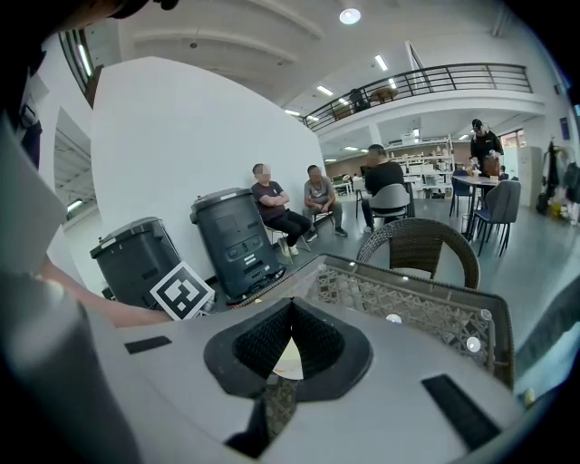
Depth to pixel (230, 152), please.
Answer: 1.64 metres or so.
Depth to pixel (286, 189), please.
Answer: 2.31 metres or so.
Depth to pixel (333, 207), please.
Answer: 2.08 metres or so.
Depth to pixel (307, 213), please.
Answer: 2.22 metres or so.
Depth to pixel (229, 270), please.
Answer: 1.13 metres or so.
